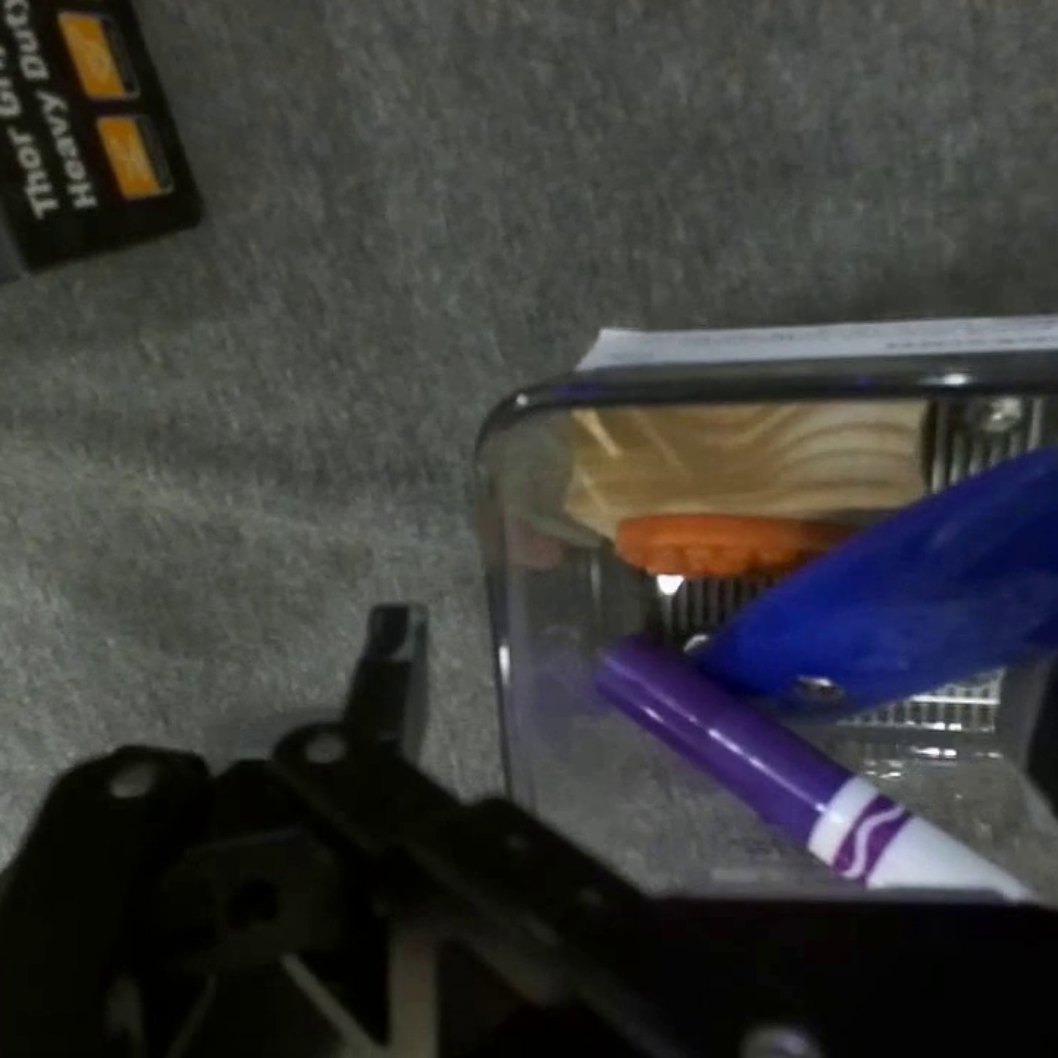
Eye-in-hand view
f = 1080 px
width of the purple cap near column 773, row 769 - 1.2cm
